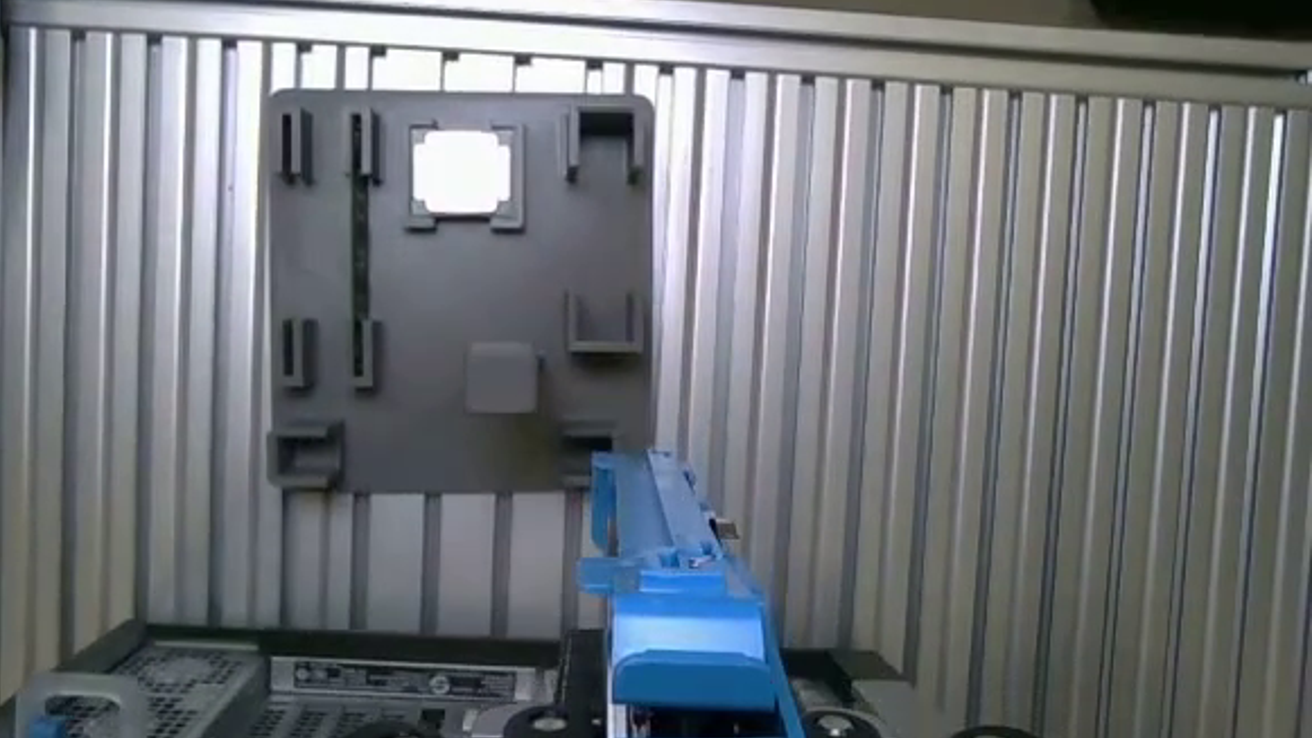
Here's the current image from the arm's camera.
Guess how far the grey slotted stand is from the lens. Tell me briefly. Maybe 48.1 cm.
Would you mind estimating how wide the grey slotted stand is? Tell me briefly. 20.4 cm
